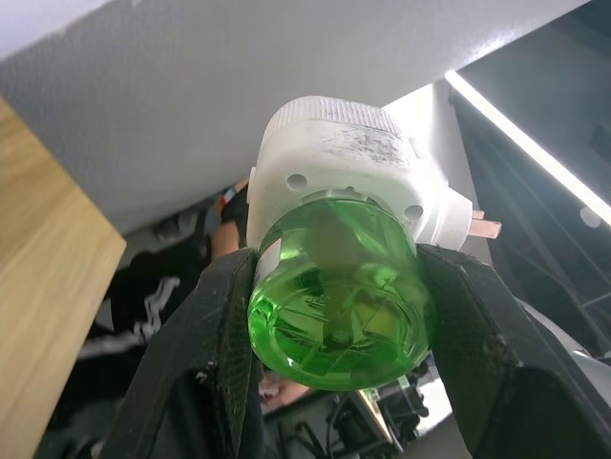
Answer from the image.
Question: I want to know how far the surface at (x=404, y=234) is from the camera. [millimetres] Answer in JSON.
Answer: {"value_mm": 91}

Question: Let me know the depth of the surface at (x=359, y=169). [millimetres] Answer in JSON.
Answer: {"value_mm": 98}

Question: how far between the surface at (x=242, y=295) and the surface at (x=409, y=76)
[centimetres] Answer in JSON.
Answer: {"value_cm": 81.4}

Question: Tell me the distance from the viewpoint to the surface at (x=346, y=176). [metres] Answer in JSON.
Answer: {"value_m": 0.099}

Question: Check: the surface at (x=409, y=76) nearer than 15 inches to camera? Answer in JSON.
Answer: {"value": false}

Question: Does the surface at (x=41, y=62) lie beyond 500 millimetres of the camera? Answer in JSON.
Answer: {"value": true}

